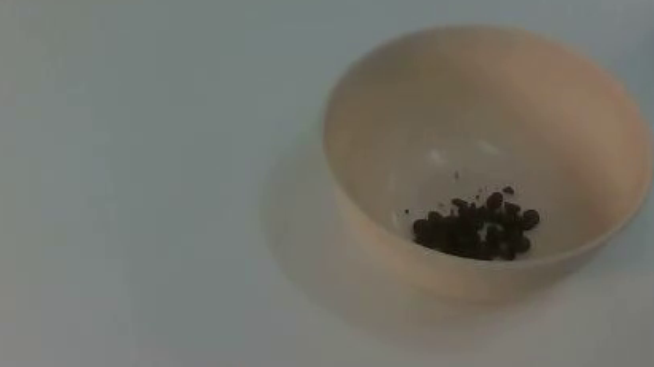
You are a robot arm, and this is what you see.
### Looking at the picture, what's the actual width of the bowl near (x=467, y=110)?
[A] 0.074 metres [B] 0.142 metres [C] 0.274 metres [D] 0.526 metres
[B]

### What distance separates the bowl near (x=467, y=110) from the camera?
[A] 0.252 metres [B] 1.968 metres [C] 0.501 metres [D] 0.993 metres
[C]

